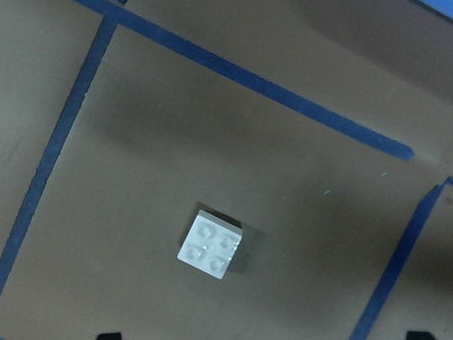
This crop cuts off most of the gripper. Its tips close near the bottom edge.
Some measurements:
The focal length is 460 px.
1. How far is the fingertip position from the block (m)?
About 0.134 m.
